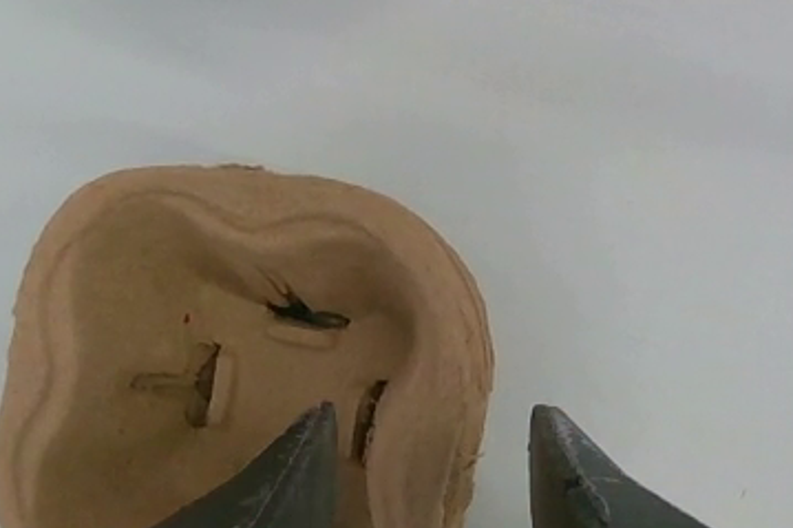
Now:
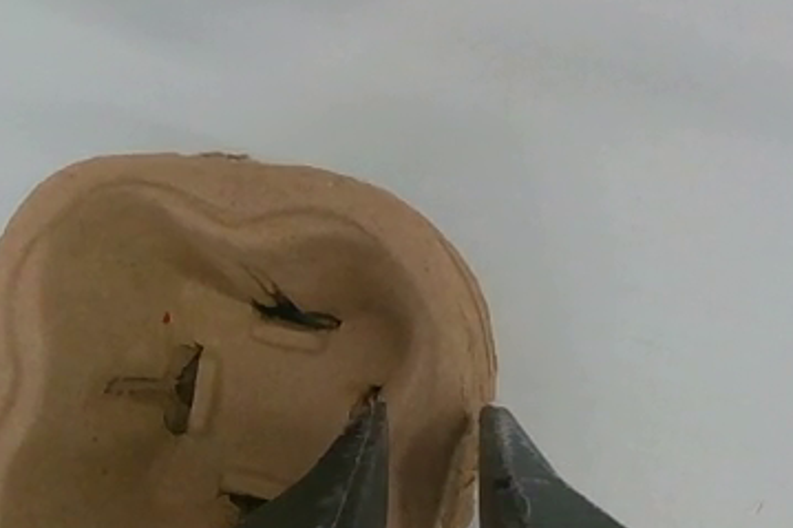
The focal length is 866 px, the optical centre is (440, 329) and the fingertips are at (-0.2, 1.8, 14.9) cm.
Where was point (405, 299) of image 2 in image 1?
[408, 297]
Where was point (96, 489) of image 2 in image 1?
[121, 478]
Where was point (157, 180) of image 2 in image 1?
[180, 189]
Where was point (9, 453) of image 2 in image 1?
[44, 444]
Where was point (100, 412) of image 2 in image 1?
[126, 405]
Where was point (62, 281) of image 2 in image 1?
[92, 284]
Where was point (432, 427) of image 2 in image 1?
[435, 416]
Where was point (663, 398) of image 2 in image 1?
[652, 390]
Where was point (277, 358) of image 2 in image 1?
[290, 356]
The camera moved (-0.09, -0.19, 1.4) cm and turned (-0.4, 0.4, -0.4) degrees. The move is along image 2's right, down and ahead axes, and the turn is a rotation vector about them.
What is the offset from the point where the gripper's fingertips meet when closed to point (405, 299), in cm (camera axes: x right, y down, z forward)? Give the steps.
Match in image 1: (408, 297)
Lens distortion: small
Without the rotation = (408, 297) rotated by (0.4, -0.4, 0.4) degrees = (402, 291)
Shift in y = 291 - 299 = -8 px, too small to triangulate
Depth by eye ≈ 16.3 cm
Right of the camera = (x - centre x) * depth / focal length = (405 - 440) * 16.3 / 866 = -0.7 cm
Down from the camera = (y - centre y) * depth / focal length = (299 - 329) * 16.3 / 866 = -0.6 cm
Offset = (right, down, depth) - fingertips = (-0.7, -0.6, 16.3) - (-0.2, 1.8, 14.9) = (-0.5, -2.4, 1.4) cm
If I closed now, would that point be between the fingertips? no
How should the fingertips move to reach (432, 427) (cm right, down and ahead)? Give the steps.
Match in image 1: (435, 416)
Lens distortion: small
Without the rotation = (435, 416) rotated by (0.4, -0.4, 0.4) degrees = (428, 410)
Shift in y = 410 - 427 = -17 px
Pixels from centre = 410 - 329 = 81 px
Depth = (focal length * move down - pixels from centre * move ahead) / shift = (866 * (-0.19) - 81 * 1.4) / (-17) = (-164.54 - 113.4) / (-17) = -277.94 / (-17) = 16.3 cm
Right of the camera = (x - centre x) * depth / focal length = (432 - 440) * 16.3 / 866 = -0.2 cm
Down from the camera = (y - centre y) * depth / focal length = (427 - 329) * 16.3 / 866 = 1.8 cm
Offset = (right, down, depth) - fingertips = (-0.2, 1.8, 16.3) - (-0.2, 1.8, 14.9) = (0.0, 0.0, 1.4) cm
If I closed now, would that point be between the fingertips? maybe
